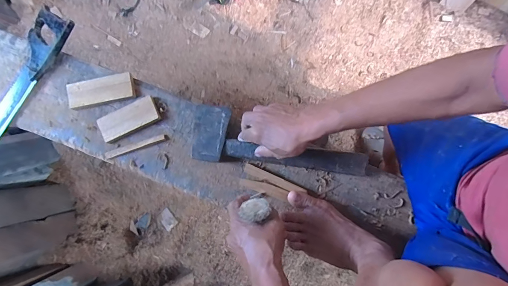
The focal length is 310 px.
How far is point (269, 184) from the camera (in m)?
0.595
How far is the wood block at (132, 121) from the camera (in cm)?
65.7
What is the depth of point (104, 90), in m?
0.663
